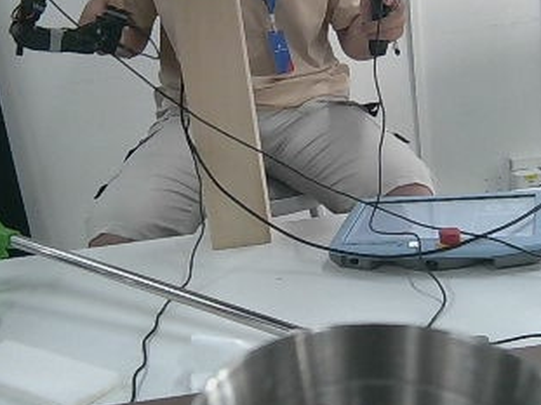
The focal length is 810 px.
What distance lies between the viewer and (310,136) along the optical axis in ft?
5.13

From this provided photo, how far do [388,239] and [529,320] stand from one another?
0.27 m

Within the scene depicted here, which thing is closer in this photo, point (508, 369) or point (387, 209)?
point (508, 369)

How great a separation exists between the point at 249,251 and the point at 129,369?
0.36 metres

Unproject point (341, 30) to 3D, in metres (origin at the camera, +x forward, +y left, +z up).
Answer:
(1.649, -0.146, 0.351)

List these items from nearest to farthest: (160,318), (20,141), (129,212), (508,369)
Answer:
(508,369), (160,318), (129,212), (20,141)

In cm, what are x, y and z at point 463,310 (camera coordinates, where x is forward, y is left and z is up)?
(95.5, -23.0, -12.9)

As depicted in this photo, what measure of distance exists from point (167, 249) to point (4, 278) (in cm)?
25.5

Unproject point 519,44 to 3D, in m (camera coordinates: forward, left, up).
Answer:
(2.520, -0.782, 0.498)

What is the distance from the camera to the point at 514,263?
104.8cm

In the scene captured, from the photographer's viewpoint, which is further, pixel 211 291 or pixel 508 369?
pixel 211 291

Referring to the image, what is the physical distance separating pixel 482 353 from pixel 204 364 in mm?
592

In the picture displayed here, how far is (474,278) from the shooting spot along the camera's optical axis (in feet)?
3.39

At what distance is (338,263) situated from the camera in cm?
113.9

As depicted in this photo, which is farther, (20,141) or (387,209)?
(20,141)

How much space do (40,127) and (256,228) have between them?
1433 mm

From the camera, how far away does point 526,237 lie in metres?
1.06

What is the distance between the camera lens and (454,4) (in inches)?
97.92

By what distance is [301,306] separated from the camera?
102.8 centimetres

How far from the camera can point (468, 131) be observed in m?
2.61

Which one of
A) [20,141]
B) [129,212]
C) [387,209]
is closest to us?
[387,209]

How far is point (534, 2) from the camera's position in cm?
248.1

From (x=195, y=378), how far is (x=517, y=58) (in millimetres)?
1998
